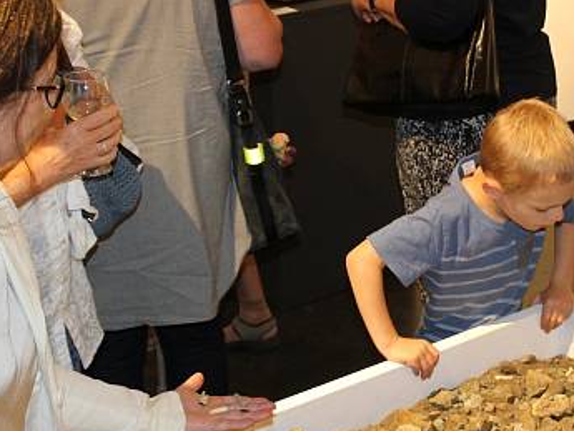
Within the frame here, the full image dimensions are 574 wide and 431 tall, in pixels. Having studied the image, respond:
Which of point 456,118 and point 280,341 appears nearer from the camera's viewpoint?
point 456,118

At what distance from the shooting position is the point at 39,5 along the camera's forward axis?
1.46 meters

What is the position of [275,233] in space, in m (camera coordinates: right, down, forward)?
(-0.02, 0.04, 2.74)

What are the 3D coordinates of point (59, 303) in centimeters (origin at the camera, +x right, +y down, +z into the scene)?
(-38, 15, 220)

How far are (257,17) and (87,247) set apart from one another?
609 mm

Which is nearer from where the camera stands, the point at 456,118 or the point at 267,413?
the point at 267,413

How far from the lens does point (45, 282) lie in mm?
2171

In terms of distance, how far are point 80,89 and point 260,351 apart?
7.01 ft

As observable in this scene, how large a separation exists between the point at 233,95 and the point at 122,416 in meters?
0.86

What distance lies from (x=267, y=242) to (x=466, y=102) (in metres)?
0.58

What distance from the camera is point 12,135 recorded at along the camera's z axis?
1.45 m

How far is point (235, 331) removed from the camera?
13.2 ft

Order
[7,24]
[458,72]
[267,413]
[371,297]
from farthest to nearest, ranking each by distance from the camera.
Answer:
[458,72], [371,297], [267,413], [7,24]

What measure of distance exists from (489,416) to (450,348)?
17cm

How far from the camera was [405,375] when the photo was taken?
2.42 m

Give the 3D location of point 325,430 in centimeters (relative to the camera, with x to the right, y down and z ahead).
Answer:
(7, 39, 235)

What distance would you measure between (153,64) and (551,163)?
2.57ft

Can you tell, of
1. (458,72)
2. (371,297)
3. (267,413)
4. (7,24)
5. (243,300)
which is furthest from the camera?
(243,300)

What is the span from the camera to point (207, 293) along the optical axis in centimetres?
260

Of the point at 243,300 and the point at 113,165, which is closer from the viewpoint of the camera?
the point at 113,165

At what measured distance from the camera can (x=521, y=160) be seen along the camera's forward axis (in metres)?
2.39

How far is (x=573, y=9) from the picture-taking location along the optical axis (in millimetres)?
5401

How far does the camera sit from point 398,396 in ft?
7.97
